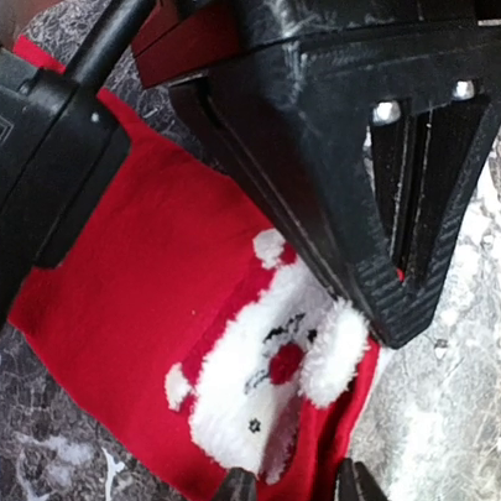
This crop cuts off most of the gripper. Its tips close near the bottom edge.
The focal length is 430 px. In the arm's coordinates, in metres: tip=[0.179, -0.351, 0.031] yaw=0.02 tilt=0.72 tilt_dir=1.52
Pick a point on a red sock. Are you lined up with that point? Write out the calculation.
Red sock: pixel (183, 325)
Where the gripper would land if it went straight down: (294, 468)
Offset right in the picture ≈ -0.029 m
Offset up in the picture ≈ 0.039 m
Picture right, in the arm's axes = (cos(yaw), sin(yaw)) = (cos(0.02), sin(0.02)) = (1.000, 0.020)
Picture up, in the arm's axes = (-sin(yaw), cos(yaw)) = (-0.020, 1.000)
Move = offset right · picture right + offset up · picture up = -0.029 · (1.000, 0.020) + 0.039 · (-0.020, 1.000) = (-0.030, 0.038) m
New position = tip + move = (0.179, -0.351) + (-0.030, 0.038) = (0.149, -0.313) m
Distance to move = √((-0.030)² + 0.038²) = 0.048 m
Lined up (within 0.02 m)? 0.048 ≥ 0.02, so no
